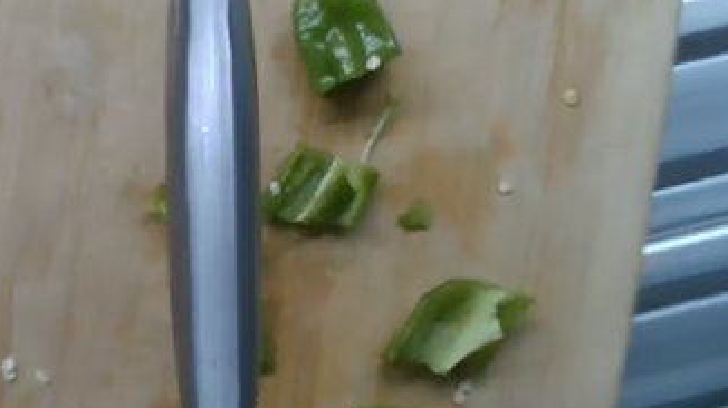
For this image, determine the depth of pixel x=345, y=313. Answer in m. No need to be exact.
0.32
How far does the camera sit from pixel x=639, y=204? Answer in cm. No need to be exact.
34
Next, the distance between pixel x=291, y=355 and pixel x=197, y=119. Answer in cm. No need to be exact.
18
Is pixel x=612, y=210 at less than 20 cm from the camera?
No.
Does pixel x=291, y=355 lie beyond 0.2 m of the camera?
Yes.
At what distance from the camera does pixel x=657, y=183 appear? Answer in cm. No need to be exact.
36
